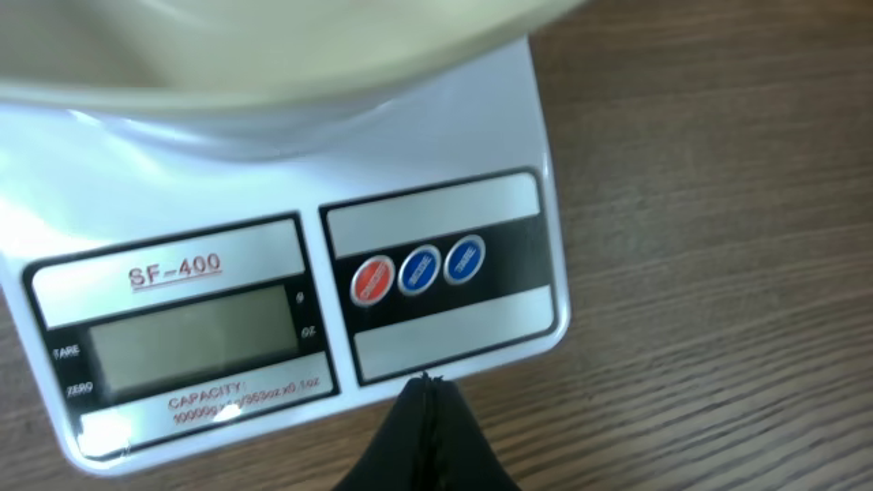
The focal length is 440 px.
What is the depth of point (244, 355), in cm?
12.3
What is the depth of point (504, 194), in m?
0.137
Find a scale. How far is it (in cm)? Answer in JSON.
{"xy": [238, 293], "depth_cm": 12.0}
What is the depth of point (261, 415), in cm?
12.6
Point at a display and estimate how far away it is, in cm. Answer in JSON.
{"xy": [178, 343], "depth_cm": 11.8}
